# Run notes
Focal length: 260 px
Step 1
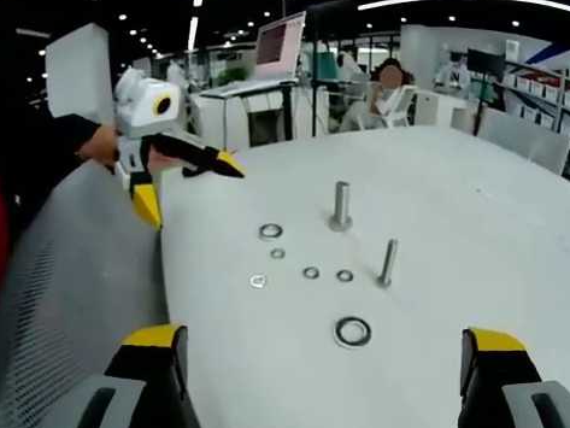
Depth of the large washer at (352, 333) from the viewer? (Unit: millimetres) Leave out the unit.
213
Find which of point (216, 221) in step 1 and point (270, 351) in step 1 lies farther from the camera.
point (216, 221) in step 1
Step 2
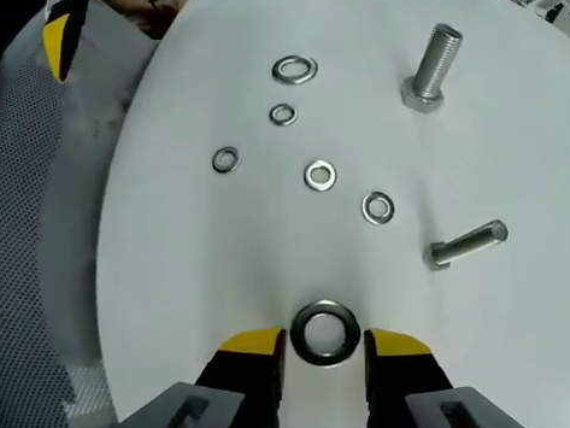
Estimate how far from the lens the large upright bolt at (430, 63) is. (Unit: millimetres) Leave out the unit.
120
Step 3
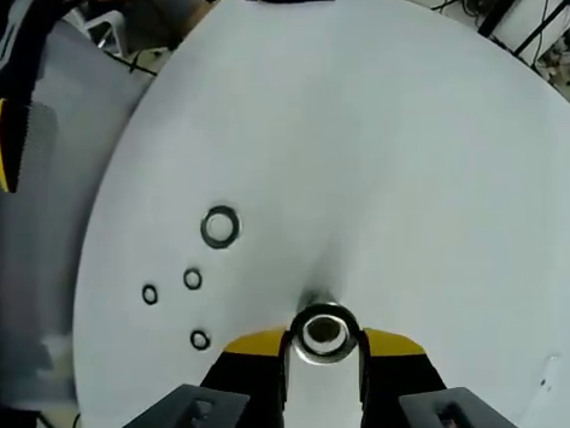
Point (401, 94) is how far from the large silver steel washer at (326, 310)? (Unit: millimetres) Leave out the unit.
216
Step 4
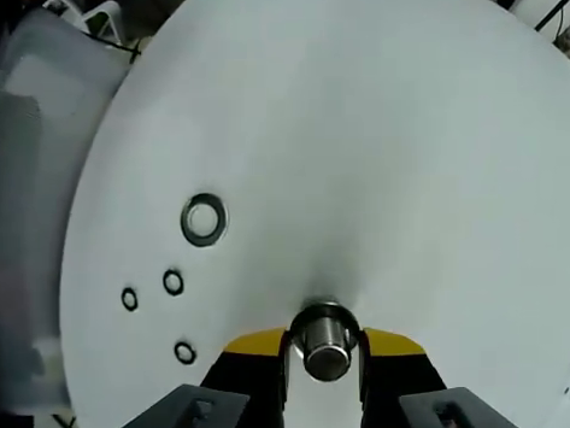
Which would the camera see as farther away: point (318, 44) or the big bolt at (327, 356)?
point (318, 44)
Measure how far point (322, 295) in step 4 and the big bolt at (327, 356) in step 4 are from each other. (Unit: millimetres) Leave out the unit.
63
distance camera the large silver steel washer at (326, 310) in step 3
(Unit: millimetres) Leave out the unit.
123
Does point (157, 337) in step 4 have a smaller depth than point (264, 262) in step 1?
yes
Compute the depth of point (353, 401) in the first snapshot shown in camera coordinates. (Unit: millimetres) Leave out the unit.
156
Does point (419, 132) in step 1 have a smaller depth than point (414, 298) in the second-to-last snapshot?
no
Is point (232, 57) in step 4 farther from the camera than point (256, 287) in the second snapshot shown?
yes
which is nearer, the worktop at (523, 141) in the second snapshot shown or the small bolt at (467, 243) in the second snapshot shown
small bolt
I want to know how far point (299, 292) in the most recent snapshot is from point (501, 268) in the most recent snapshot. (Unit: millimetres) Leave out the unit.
150
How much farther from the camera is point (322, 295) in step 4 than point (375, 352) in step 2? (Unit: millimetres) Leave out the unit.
70
